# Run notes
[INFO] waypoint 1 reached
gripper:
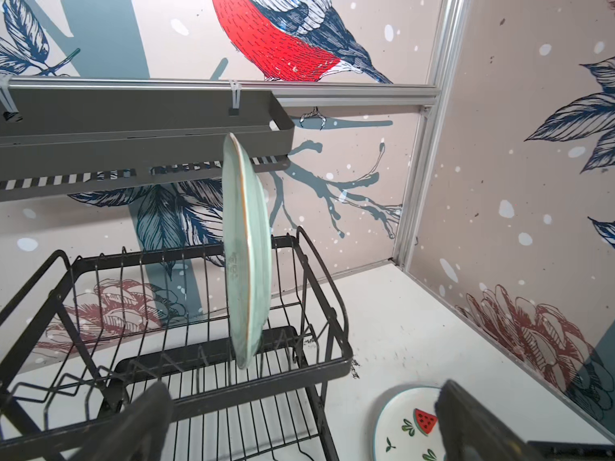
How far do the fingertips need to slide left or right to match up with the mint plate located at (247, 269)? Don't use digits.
Left thirty-three millimetres.
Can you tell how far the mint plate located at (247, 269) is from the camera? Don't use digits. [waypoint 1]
One hundred seventy-four millimetres.
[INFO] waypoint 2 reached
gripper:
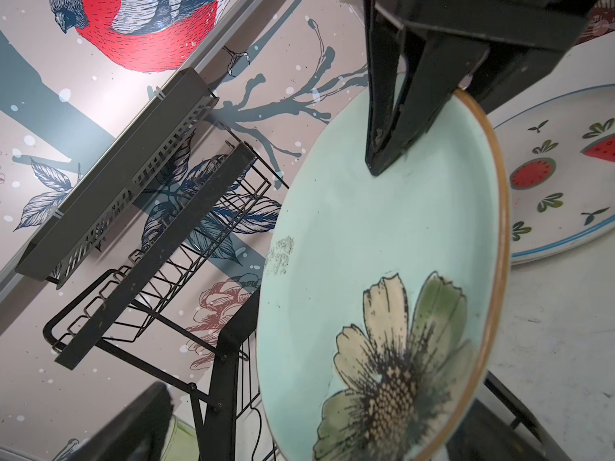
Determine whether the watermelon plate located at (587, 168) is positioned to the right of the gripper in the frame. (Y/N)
Y.
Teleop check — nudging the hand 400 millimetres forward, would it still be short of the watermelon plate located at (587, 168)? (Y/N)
N.
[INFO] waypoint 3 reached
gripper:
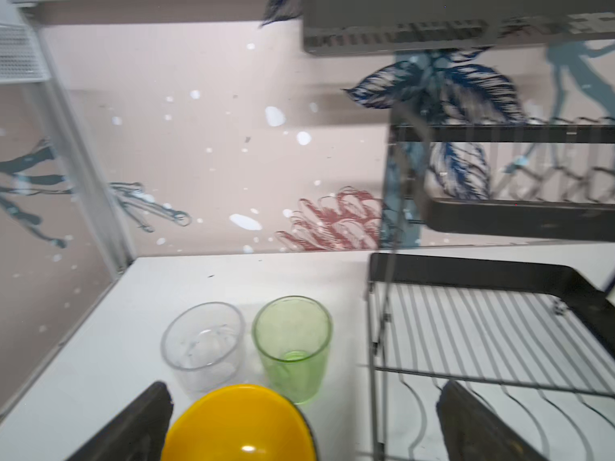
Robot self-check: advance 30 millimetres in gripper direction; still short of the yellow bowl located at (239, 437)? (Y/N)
Y.
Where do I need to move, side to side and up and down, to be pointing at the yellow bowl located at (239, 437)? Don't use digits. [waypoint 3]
Left forty-eight millimetres, then down one hundred forty-one millimetres.
